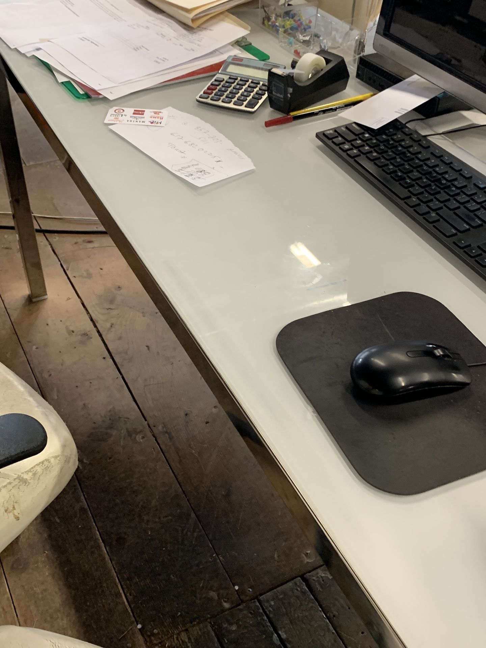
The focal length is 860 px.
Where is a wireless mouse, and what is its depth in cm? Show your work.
Position in the image: (409, 369)
Edges: (350, 371), (469, 371)
Apparent size = 469 - 350 = 119 px
Real size: about 11.7 cm
Depth = focal length * real size / apparent size = 860 * 11.7 / 119 = 84.6 cm
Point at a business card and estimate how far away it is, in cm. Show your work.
Position in the image: (135, 116)
Edges: (106, 115), (163, 117)
Apparent size = sqrt((163 - 106)^2 + (117 - 115)^2) = 57 px
Real size: about 7.8 cm
Depth = focal length * real size / apparent size = 860 * 7.8 / 57 = 117.7 cm
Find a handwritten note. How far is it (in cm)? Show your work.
Position in the image: (188, 147)
Edges: (112, 126), (252, 168)
Apparent size = sqrt((252 - 112)^2 + (168 - 126)^2) = 146 px
Real size: about 18.9 cm
Depth = focal length * real size / apparent size = 860 * 18.9 / 146 = 111.3 cm
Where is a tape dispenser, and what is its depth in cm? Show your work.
Position in the image: (307, 81)
Edges: (268, 98), (345, 64)
Apparent size = sqrt((345 - 268)^2 + (98 - 64)^2) = 84 px
Real size: about 11.6 cm
Depth = focal length * real size / apparent size = 860 * 11.6 / 84 = 118.8 cm
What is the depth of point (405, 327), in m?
0.911
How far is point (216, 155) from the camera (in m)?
1.098
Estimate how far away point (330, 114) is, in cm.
119.8
